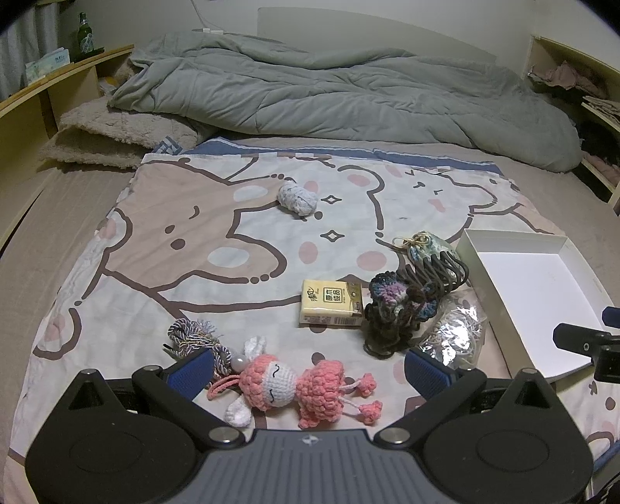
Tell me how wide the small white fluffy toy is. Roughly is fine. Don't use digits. four centimetres
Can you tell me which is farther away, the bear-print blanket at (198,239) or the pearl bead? the bear-print blanket
